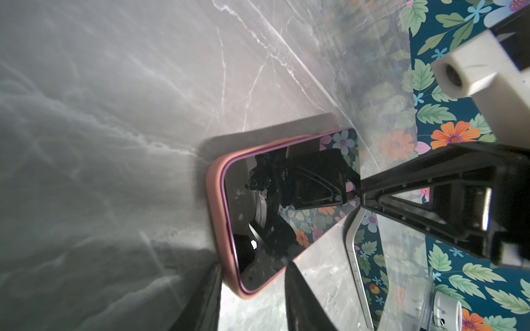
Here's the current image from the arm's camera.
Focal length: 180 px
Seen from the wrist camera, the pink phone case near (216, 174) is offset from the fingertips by 17 millimetres to the left.
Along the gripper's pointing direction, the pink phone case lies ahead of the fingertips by 18 millimetres.
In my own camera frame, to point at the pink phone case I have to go up.
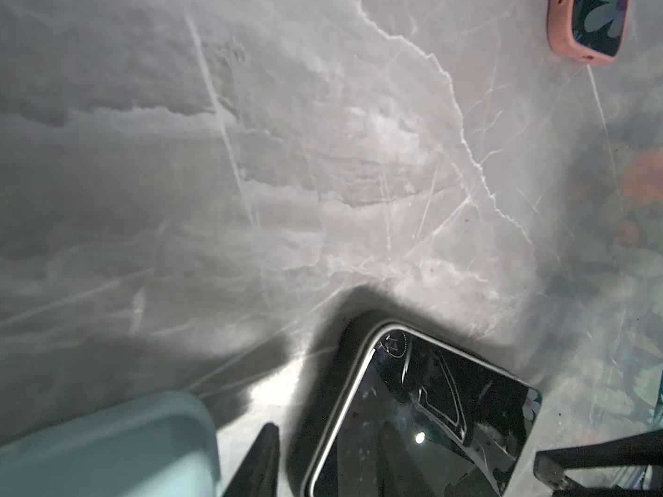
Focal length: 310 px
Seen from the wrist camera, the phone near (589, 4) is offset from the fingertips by 139 millimetres to the right.
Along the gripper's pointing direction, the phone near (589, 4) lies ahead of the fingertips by 142 millimetres.
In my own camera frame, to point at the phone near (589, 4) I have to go up.
